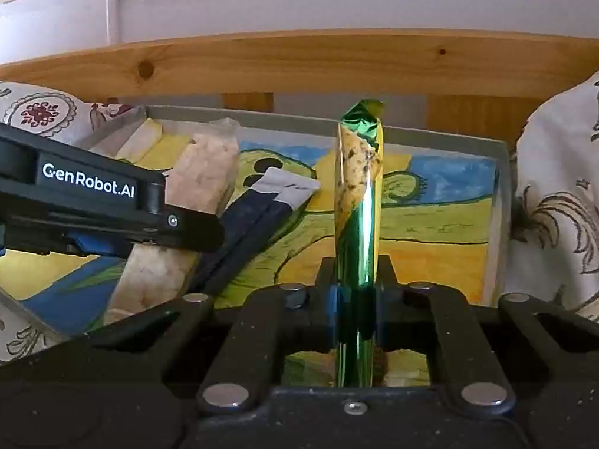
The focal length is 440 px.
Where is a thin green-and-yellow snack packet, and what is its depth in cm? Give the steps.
Position in the image: (358, 177)
Opposite edges: (335, 242), (377, 243)
Apparent size = sqrt((377 - 335)^2 + (243 - 242)^2) = 42 px
Physical size ≈ 1.1 cm
Distance from the camera = focal length * physical size / apparent size = 440 * 1.1 / 42 = 11.5 cm
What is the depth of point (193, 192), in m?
0.206
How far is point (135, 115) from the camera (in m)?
0.404
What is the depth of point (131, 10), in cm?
45.4
